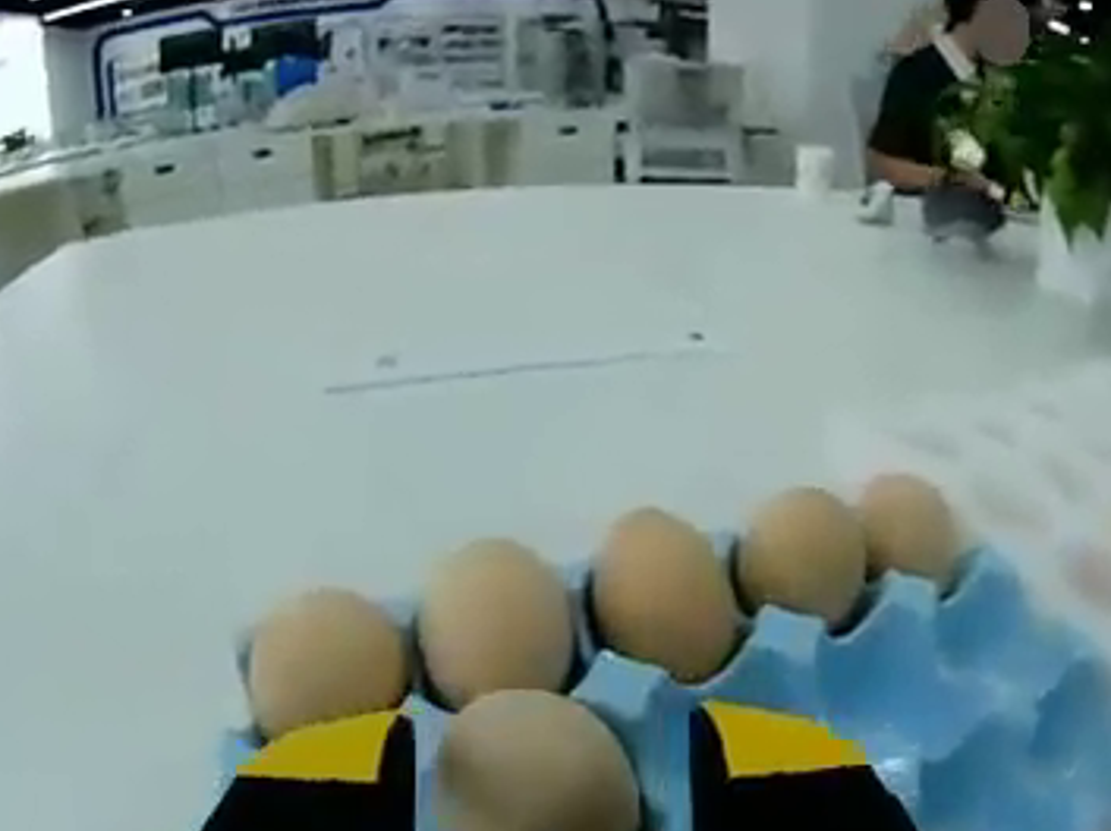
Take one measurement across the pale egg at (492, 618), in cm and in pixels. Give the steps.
Actual size ≈ 3.9 cm
Endpoints: (420, 633), (572, 603)
Size in the image = √((572 − 420)² + (633 − 603)²) = 155 px
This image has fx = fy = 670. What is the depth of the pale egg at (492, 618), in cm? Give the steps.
Distance from the camera = focal length × actual size / size in the image = 670 × 3.9 / 155 = 16.9 cm
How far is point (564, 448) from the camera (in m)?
0.322
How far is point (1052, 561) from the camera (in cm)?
18.2
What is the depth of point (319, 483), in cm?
29.3
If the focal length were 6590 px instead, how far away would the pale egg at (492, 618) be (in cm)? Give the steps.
Distance from the camera = focal length × actual size / size in the image = 6590 × 3.9 / 155 = 165.8 cm
